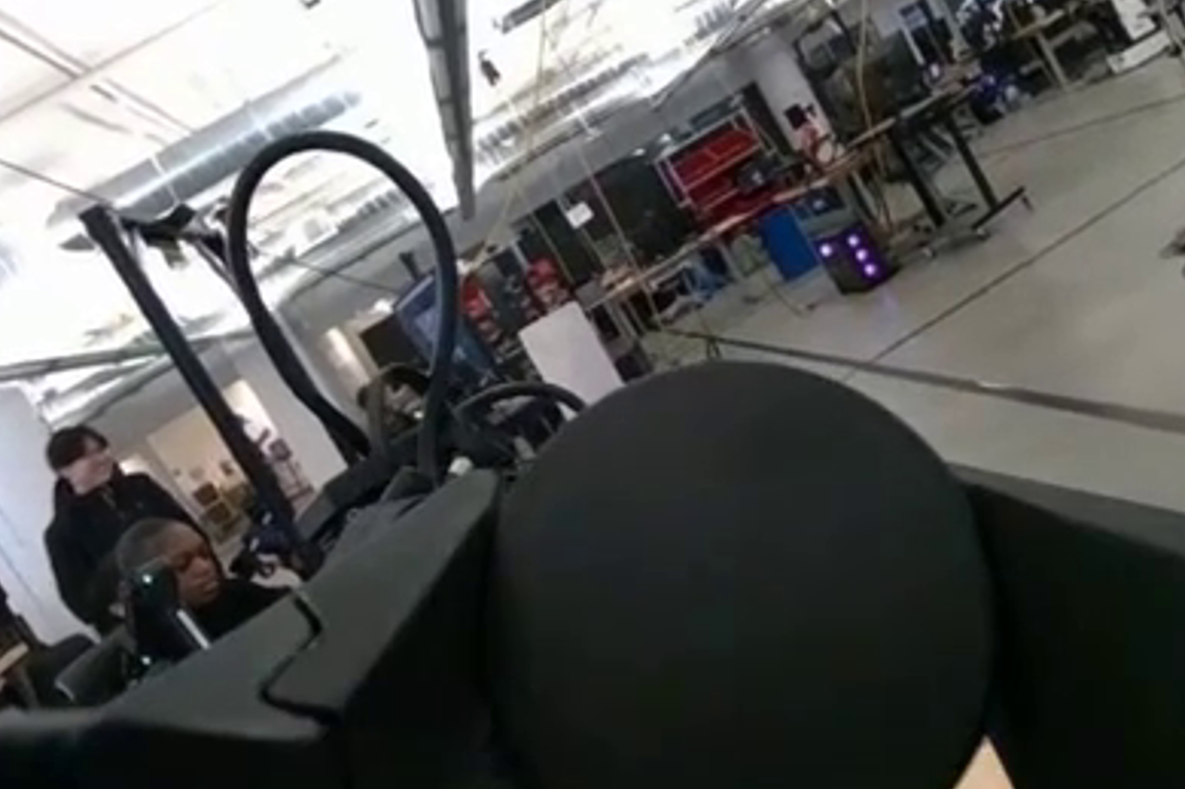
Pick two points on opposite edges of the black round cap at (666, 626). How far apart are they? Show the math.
Real span ≈ 4.3 cm
Edges: (488, 626), (991, 626)
Span in the image = 991 - 488 = 503 px
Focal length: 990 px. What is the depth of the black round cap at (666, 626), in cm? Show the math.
Distance from the camera = focal length · real span / span in the image = 990 · 4.3 / 503 = 8.5 cm
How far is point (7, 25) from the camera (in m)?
3.549
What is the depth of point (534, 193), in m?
5.598
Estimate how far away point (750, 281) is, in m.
6.185
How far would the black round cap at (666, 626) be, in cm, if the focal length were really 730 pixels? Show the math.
Distance from the camera = focal length · real span / span in the image = 730 · 4.3 / 503 = 6.2 cm
